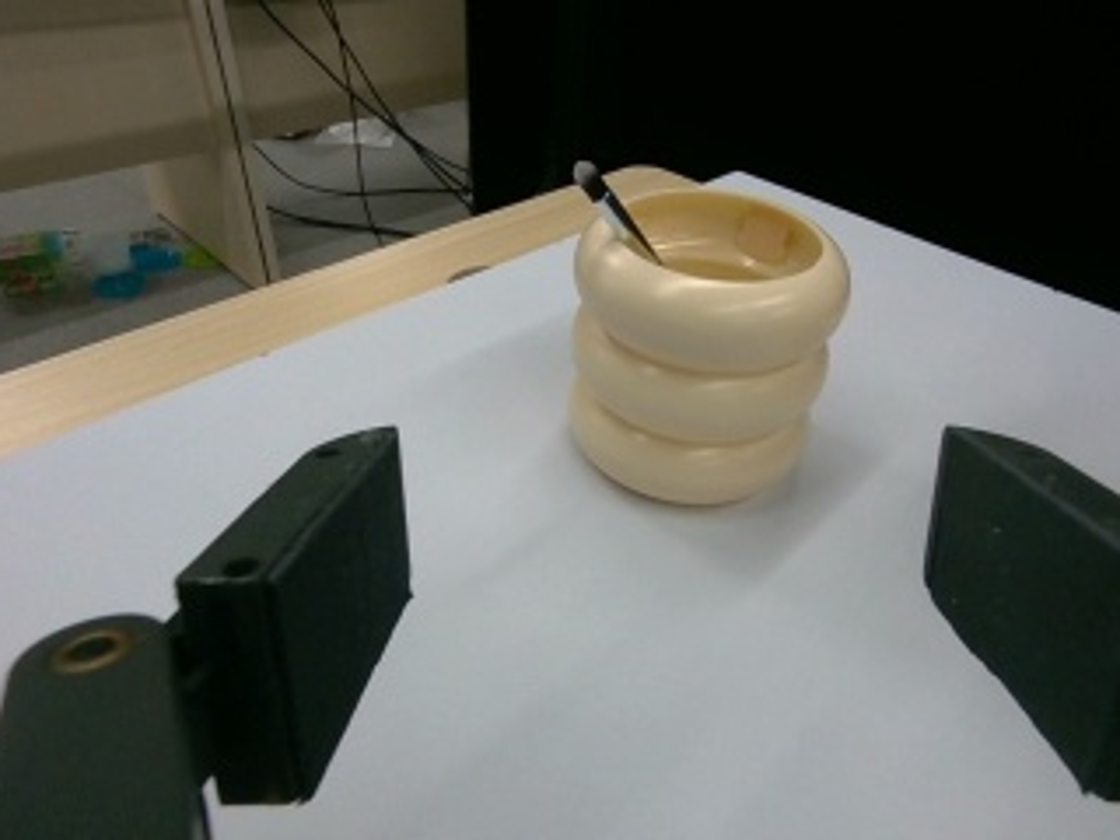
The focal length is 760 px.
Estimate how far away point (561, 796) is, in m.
0.212
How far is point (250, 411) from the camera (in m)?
0.332
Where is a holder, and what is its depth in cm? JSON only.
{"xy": [705, 344], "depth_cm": 25.3}
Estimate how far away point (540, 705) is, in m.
0.234
